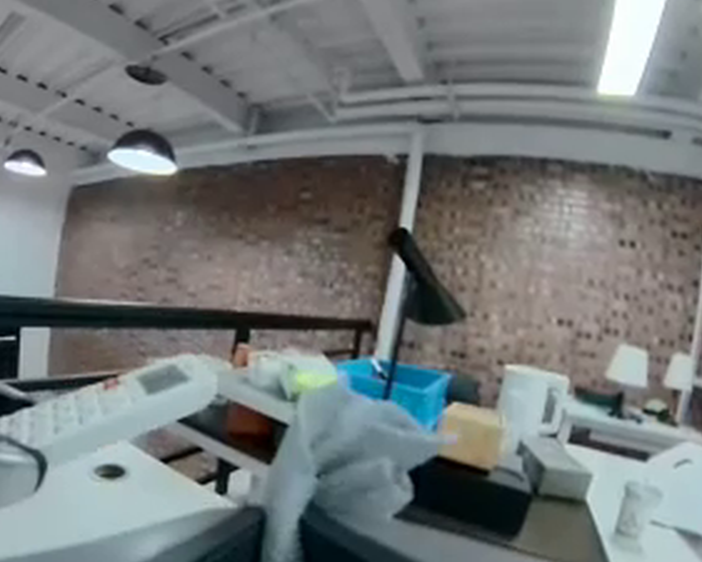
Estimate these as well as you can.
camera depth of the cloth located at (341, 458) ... 0.4 ft
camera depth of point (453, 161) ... 9.4 ft
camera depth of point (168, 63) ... 8.6 ft
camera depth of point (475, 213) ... 9.0 ft
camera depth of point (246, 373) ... 3.0 ft
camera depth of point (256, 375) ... 2.8 ft
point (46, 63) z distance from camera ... 8.7 ft
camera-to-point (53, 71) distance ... 9.2 ft
